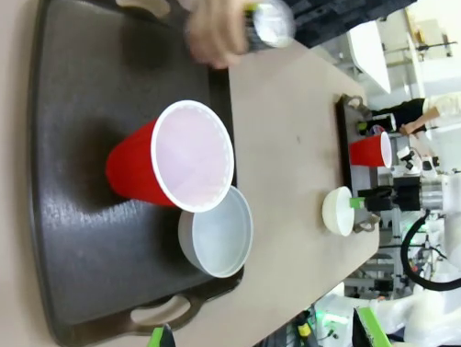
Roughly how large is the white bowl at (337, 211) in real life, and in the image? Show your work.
Actual span ≈ 10.7 cm
Edges: (338, 188), (338, 234)
Apparent span = 234 - 188 = 46 px
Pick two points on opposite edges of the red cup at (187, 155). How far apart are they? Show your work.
Actual span ≈ 11.4 cm
Edges: (122, 141), (233, 165)
Apparent span = √((233 - 122)² + (165 - 141)²) = 114 px
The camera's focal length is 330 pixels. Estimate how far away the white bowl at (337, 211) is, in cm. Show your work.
Depth = focal length · actual span / apparent span = 330 · 10.7 / 46 = 76.8 cm
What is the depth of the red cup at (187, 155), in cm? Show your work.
Depth = focal length · actual span / apparent span = 330 · 11.4 / 114 = 33.0 cm
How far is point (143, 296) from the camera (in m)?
0.379
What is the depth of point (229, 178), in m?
0.321
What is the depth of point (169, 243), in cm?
41.6
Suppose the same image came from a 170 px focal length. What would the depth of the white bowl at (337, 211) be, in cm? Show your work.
Depth = focal length · actual span / apparent span = 170 · 10.7 / 46 = 39.5 cm
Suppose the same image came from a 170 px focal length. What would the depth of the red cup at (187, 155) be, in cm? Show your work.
Depth = focal length · actual span / apparent span = 170 · 11.4 / 114 = 17.0 cm
